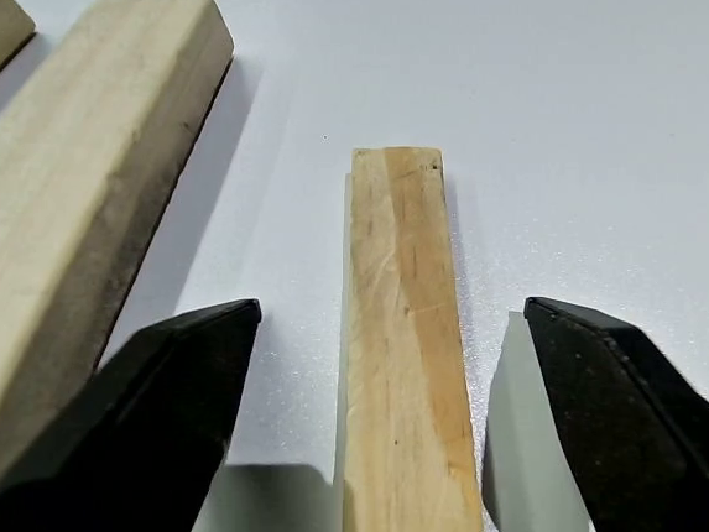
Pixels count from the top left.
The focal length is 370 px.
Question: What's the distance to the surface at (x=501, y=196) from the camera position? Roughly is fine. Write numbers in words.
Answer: twelve centimetres

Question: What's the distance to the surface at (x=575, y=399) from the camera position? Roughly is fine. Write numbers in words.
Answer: seven centimetres

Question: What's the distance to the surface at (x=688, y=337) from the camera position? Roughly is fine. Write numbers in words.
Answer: ten centimetres

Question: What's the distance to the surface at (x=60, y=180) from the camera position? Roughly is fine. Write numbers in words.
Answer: eleven centimetres

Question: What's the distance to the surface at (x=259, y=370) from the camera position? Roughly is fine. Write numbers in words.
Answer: ten centimetres

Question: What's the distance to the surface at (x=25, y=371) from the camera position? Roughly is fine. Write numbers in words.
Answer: nine centimetres

